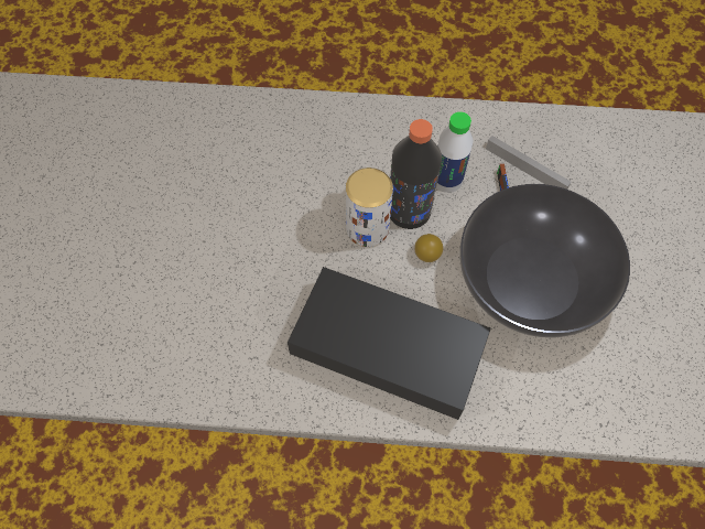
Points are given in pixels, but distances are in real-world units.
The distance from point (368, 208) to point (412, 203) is 8.3 centimeters.
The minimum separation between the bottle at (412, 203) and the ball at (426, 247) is 2.7 centimeters.
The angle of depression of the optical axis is 63°.
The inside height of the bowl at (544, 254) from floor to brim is 7.3 centimeters.
